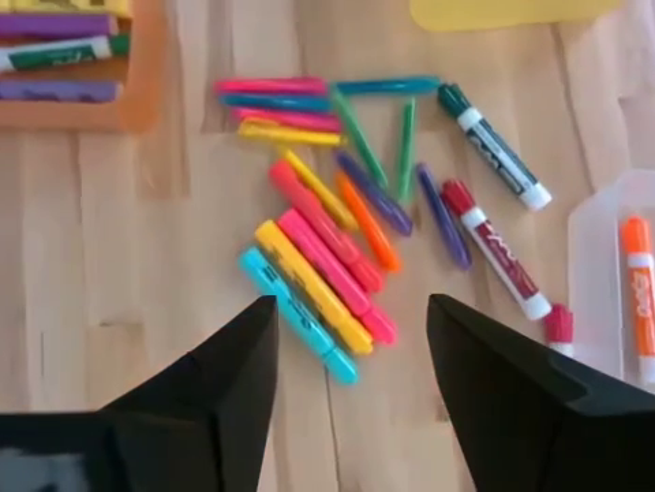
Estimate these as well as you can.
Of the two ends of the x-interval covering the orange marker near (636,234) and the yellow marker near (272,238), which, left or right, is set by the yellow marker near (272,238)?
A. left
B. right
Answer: A. left
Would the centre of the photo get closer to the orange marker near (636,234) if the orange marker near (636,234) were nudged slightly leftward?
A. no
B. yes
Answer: B. yes
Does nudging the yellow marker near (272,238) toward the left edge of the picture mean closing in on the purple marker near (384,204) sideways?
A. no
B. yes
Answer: A. no
